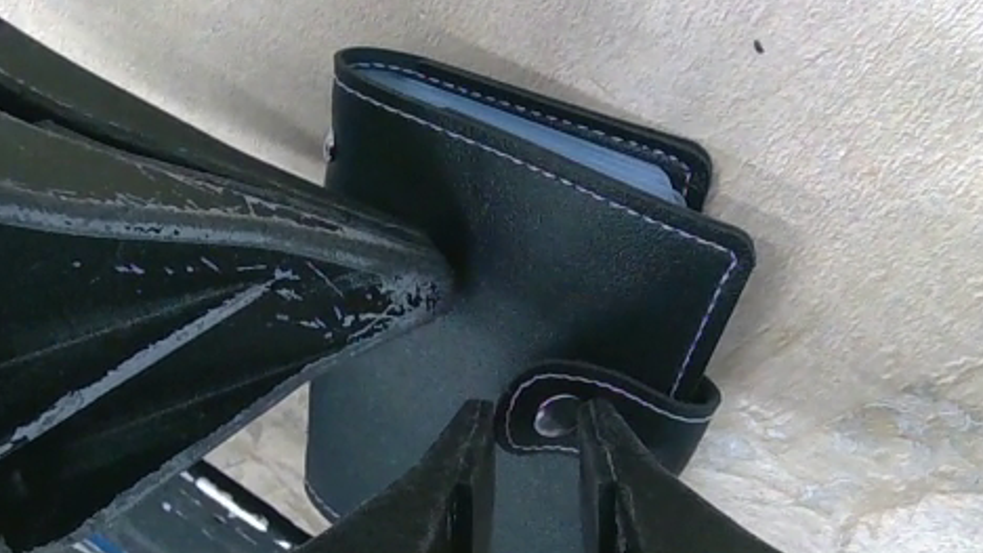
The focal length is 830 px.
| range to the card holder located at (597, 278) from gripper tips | 28 millimetres. |
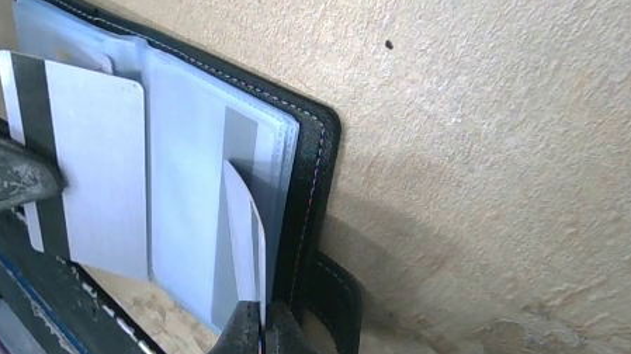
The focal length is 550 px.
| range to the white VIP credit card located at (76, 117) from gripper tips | 97 millimetres. |
